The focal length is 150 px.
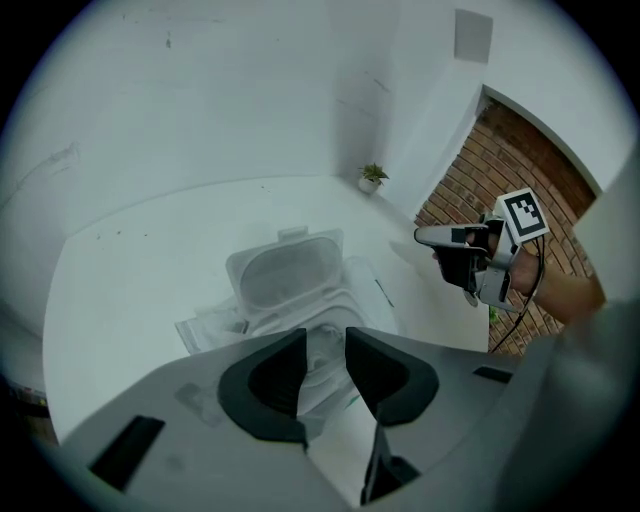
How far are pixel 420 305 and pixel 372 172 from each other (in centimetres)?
35.6

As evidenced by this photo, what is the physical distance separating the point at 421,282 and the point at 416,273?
20 mm

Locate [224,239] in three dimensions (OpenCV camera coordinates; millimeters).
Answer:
(-128, -21, 178)

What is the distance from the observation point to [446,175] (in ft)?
1.980

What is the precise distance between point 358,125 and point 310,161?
17.8 cm

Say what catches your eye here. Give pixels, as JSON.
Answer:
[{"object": "wipe", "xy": [322, 362]}, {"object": "open lid", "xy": [286, 262]}]

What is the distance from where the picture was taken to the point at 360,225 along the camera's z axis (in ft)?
0.979

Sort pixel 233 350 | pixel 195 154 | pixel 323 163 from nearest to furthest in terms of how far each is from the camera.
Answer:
1. pixel 233 350
2. pixel 195 154
3. pixel 323 163

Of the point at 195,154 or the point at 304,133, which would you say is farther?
the point at 304,133

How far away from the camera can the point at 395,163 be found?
1.920 feet

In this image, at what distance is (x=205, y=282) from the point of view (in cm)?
13.7

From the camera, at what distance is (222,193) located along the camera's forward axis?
0.233 metres

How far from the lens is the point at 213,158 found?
0.686ft

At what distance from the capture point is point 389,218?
0.368 m

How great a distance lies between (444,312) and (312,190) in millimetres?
368

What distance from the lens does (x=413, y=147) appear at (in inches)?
20.76

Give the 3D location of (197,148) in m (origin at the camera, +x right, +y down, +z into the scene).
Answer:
(-0.208, -0.180, 0.178)
